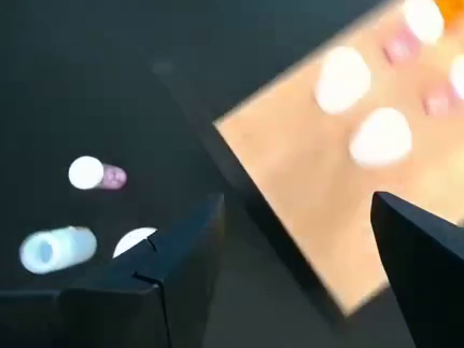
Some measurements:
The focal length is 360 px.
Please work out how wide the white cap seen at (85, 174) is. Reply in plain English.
I'd say 27 mm.
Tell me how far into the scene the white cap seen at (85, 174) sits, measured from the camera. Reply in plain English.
Roughly 283 mm from the viewpoint.
